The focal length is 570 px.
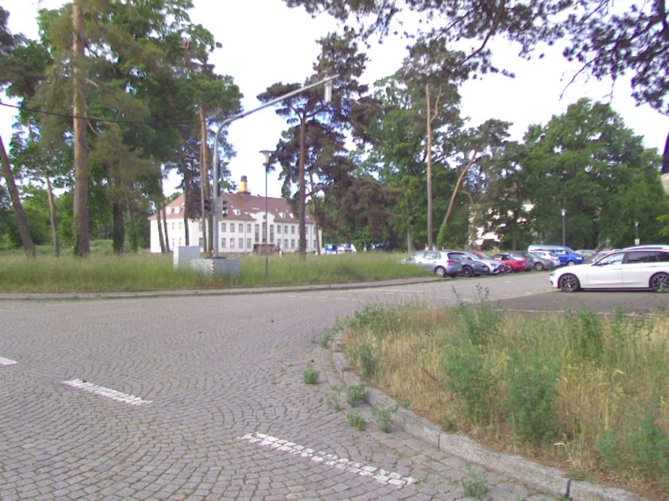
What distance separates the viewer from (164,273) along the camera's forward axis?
71.6ft

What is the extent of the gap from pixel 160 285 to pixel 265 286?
13.5ft

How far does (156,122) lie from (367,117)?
13296 mm

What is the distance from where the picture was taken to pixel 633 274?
64.6 feet

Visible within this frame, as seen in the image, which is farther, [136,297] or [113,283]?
[113,283]

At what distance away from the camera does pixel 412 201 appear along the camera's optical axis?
264 ft

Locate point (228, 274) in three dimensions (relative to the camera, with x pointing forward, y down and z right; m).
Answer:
(22.14, 0.91, -4.16)

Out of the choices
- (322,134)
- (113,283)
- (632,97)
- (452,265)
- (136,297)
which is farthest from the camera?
(322,134)

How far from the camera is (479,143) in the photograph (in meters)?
78.7

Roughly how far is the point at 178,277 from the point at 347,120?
67.0 ft

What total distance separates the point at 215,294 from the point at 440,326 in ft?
40.1

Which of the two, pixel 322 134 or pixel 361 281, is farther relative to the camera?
pixel 322 134

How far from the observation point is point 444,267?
31536mm

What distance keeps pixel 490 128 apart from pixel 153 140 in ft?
190

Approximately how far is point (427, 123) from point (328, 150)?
82.3 feet

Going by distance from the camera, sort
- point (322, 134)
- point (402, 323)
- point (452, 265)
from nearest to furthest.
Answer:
point (402, 323)
point (452, 265)
point (322, 134)

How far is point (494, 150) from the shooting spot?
78151 mm

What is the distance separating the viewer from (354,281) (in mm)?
25671

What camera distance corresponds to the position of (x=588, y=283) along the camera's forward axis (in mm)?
20469

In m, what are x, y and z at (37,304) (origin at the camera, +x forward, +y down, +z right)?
(17.23, 1.65, -9.24)

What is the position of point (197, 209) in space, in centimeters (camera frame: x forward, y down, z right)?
(7470, -538, -1818)

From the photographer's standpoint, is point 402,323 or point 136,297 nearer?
point 402,323

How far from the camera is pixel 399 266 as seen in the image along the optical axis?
29.4 m
